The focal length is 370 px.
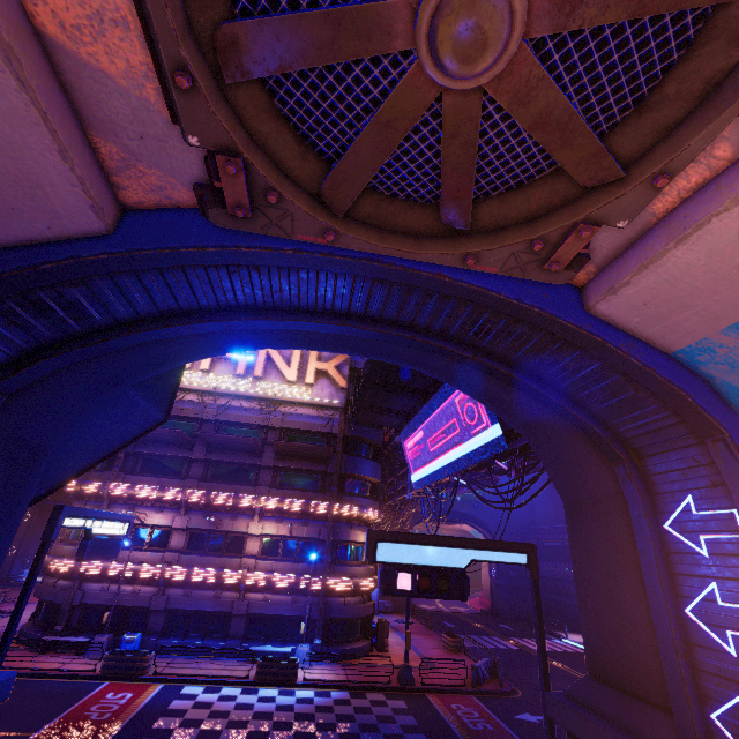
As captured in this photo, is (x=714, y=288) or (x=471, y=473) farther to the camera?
(x=471, y=473)

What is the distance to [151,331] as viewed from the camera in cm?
745

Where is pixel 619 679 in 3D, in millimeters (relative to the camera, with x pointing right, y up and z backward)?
(5286, -6555, -7812)

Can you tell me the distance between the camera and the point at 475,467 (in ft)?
64.3

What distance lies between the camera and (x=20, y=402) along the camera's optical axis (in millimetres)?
7371

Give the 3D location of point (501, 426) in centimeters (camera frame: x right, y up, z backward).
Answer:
(562, -243, -1571)

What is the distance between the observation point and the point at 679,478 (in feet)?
23.0

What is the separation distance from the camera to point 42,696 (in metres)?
16.2

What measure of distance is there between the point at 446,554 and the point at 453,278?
28.0 feet

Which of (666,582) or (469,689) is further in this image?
(469,689)

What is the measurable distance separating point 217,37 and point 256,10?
1.49 ft

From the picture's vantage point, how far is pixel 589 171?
4301 millimetres

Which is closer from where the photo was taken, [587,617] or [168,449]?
[587,617]

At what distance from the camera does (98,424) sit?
11.7m

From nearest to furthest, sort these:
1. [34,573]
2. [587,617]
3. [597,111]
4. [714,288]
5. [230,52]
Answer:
[230,52] → [597,111] → [714,288] → [587,617] → [34,573]

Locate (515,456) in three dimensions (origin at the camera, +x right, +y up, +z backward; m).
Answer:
(5.84, -3.48, -14.77)

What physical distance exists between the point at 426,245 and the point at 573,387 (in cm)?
486

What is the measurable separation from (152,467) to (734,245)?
31.7m

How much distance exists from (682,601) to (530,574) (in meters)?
4.95

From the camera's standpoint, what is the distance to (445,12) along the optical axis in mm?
2953

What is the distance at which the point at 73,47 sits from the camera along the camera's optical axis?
401cm

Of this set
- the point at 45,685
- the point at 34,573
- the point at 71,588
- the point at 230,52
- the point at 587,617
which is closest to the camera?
the point at 230,52

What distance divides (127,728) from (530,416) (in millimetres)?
19070
